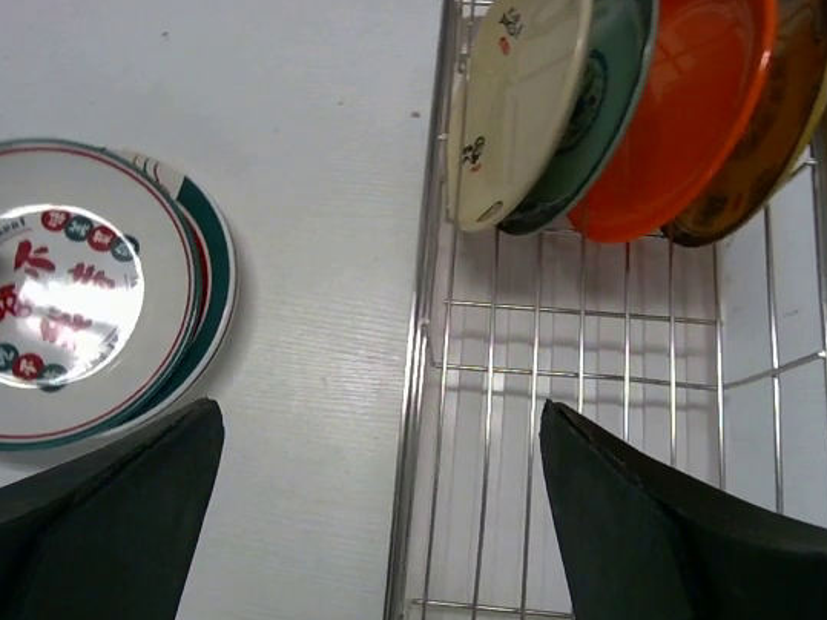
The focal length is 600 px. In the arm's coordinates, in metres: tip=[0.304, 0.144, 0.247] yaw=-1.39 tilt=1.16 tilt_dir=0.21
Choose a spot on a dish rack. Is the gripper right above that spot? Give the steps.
Dish rack: at (709, 355)
Going straight down, the gripper lands at: (404, 453)
Offset right in the picture ≈ 0.183 m
Offset up in the picture ≈ 0.075 m
Picture right, in the arm's axes = (cos(yaw), sin(yaw)) = (cos(-1.39), sin(-1.39)) = (0.180, -0.984)
Picture up, in the arm's axes = (-sin(yaw), cos(yaw)) = (0.984, 0.180)
Move = offset right × picture right + offset up × picture up = 0.183 × (0.180, -0.984) + 0.075 × (0.984, 0.180) = (0.107, -0.167) m
New position = tip + move = (0.304, 0.144) + (0.107, -0.167) = (0.411, -0.023) m
Distance to move = √(0.107² + (-0.167)²) = 0.198 m
Lined up (within 0.02 m)? 0.198 ≥ 0.02, so no
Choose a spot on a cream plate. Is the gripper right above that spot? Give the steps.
Cream plate: at (530, 49)
Going straight down, the gripper lands at: (404, 453)
Offset right in the picture ≈ 0.063 m
Offset up in the picture ≈ 0.214 m
Picture right, in the arm's axes = (cos(yaw), sin(yaw)) = (cos(-1.39), sin(-1.39)) = (0.180, -0.984)
Picture up, in the arm's axes = (-sin(yaw), cos(yaw)) = (0.984, 0.180)
Move = offset right × picture right + offset up × picture up = 0.063 × (0.180, -0.984) + 0.214 × (0.984, 0.180) = (0.222, -0.023) m
New position = tip + move = (0.304, 0.144) + (0.222, -0.023) = (0.526, 0.121) m
Distance to move = √(0.222² + (-0.023)²) = 0.223 m
Lined up (within 0.02 m)? 0.223 ≥ 0.02, so no
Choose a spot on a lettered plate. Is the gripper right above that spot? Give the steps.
Lettered plate: at (52, 326)
Going straight down, the gripper lands at: (404, 453)
Offset right in the picture ≈ -0.240 m
Offset up in the picture ≈ 0.093 m
Picture right, in the arm's axes = (cos(yaw), sin(yaw)) = (cos(-1.39), sin(-1.39)) = (0.180, -0.984)
Picture up, in the arm's axes = (-sin(yaw), cos(yaw)) = (0.984, 0.180)
Move = offset right × picture right + offset up × picture up = -0.240 × (0.180, -0.984) + 0.093 × (0.984, 0.180) = (0.048, 0.253) m
New position = tip + move = (0.304, 0.144) + (0.048, 0.253) = (0.352, 0.397) m
Distance to move = √(0.048² + 0.253²) = 0.258 m
Lined up (within 0.02 m)? 0.258 ≥ 0.02, so no
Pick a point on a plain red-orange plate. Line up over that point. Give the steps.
Plain red-orange plate: at (717, 34)
Going straight down, the gripper lands at: (404, 453)
Offset right in the picture ≈ 0.144 m
Offset up in the picture ≈ 0.193 m
Picture right, in the arm's axes = (cos(yaw), sin(yaw)) = (cos(-1.39), sin(-1.39)) = (0.180, -0.984)
Picture up, in the arm's axes = (-sin(yaw), cos(yaw)) = (0.984, 0.180)
Move = offset right × picture right + offset up × picture up = 0.144 × (0.180, -0.984) + 0.193 × (0.984, 0.180) = (0.216, -0.107) m
New position = tip + move = (0.304, 0.144) + (0.216, -0.107) = (0.520, 0.037) m
Distance to move = √(0.216² + (-0.107)²) = 0.241 m
Lined up already (within 0.02 m)? 0.241 ≥ 0.02, so no
